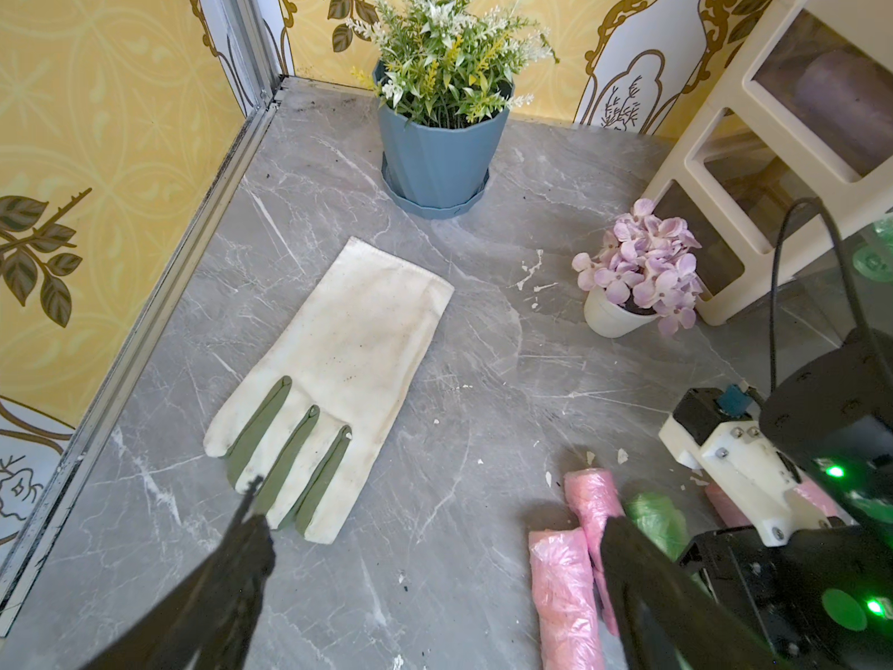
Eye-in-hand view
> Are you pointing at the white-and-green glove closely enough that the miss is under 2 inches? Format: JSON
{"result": false}
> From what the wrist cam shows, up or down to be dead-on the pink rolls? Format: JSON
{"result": "down"}
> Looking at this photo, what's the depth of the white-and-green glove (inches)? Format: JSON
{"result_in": 13.6}
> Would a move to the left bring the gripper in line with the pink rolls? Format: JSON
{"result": false}
